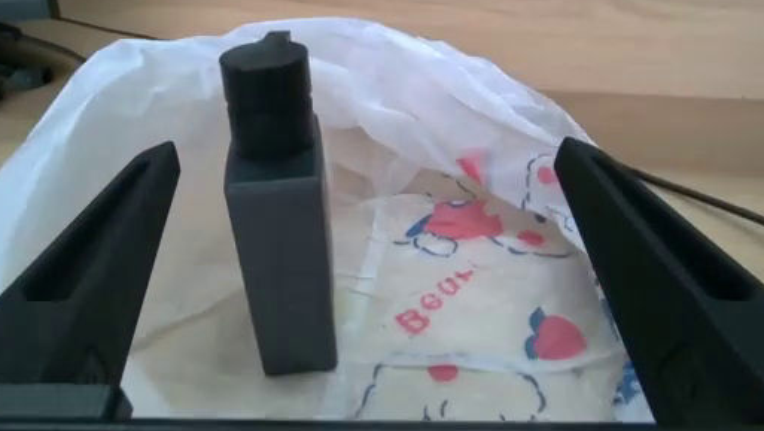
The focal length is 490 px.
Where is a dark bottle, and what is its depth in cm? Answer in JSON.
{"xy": [274, 182], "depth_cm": 16.4}
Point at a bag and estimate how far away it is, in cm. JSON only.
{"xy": [477, 333], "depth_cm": 23.0}
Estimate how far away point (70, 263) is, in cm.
8.4
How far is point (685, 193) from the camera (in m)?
0.31
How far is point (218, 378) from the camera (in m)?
0.22
